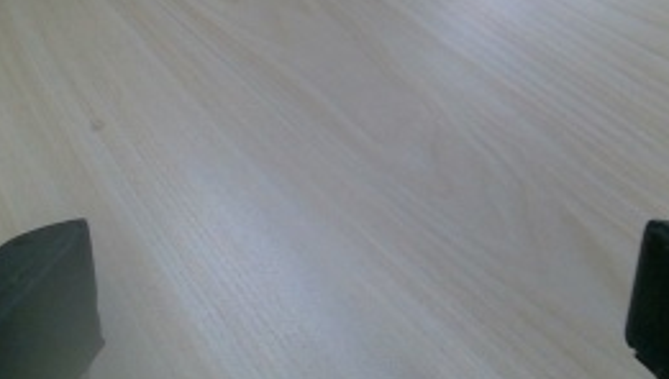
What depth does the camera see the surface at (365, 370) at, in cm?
~15.7 centimeters
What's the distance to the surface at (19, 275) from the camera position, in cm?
~7.0 centimeters
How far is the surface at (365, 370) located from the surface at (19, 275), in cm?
~10.8 centimeters
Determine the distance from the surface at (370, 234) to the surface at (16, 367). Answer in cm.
~12.9 centimeters
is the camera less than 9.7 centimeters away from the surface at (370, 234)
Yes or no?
No
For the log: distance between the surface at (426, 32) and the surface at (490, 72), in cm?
~3.6 centimeters
